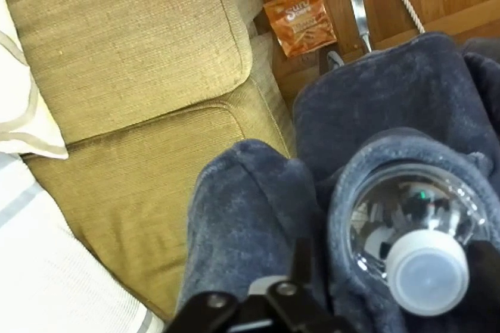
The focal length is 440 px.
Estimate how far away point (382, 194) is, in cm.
18.3
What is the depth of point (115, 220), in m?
0.87
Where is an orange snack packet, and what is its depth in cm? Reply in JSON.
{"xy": [301, 22], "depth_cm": 106.1}
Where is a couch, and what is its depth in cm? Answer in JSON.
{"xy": [158, 87], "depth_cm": 70.6}
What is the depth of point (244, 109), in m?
0.76
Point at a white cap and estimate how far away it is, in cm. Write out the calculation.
Pixel: (428, 270)
Edges: (422, 230), (431, 315)
Size in pixels = sqrt((431 - 422)^2 + (315 - 230)^2) = 85 px
Real size ≈ 3.1 cm
Depth = focal length * real size / size in pixels = 440 * 3.1 / 85 = 16.0 cm
